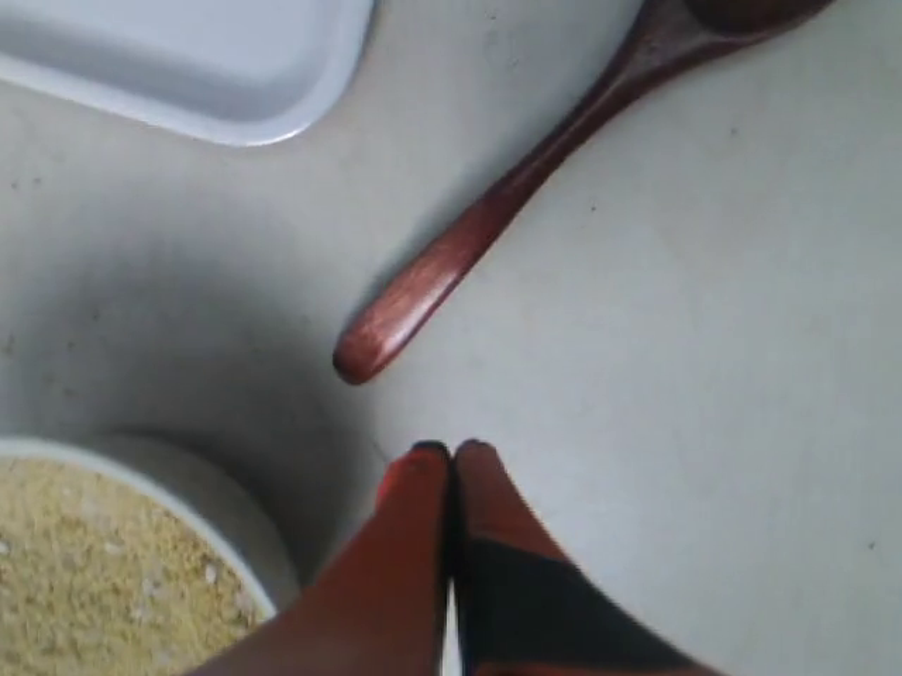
If the gripper were moved 170 mm forward, would its fingertips pass beyond the tray at (223, 71)?
=> Yes
which direction does the handle at (668, 42) need to go to line up with the gripper, right or left as seen in the picture?
=> left
How far should the handle at (668, 42) move left/right, up/down and forward/back, in the camera's frame, to reach where the tray at (223, 71) is? Answer in mm. A rough figure will do. Positive means right and down and forward.
=> -112, 0, 19
